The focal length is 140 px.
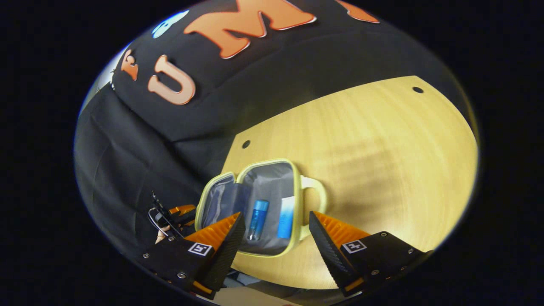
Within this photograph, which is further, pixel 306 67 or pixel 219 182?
pixel 219 182

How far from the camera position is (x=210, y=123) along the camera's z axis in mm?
600

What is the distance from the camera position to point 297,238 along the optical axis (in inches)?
8.85

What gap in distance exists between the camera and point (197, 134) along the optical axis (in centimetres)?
64.4

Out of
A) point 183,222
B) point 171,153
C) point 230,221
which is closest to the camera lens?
point 230,221

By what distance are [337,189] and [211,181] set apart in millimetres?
473

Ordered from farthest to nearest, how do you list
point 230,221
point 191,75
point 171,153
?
1. point 171,153
2. point 191,75
3. point 230,221

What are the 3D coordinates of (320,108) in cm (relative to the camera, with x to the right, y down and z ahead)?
(18.8, -21.5, 47.4)

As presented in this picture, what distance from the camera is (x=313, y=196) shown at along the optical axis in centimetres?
30.6

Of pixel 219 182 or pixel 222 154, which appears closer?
pixel 219 182

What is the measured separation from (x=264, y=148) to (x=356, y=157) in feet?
1.155

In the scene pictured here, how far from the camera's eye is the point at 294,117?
1.772 feet

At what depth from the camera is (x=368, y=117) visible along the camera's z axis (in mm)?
320

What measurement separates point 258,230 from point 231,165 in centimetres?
41.0

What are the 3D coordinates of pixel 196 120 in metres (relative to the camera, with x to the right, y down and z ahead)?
(-0.363, -0.197, 0.564)

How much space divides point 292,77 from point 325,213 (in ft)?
1.593

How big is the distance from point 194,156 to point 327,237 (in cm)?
82.2

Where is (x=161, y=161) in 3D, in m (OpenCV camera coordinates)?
(-0.675, 0.033, 0.632)

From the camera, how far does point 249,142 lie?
0.643 m

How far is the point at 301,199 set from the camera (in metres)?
0.274

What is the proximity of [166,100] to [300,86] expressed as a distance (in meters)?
0.585

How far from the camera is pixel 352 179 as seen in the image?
272 mm

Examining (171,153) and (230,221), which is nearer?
(230,221)
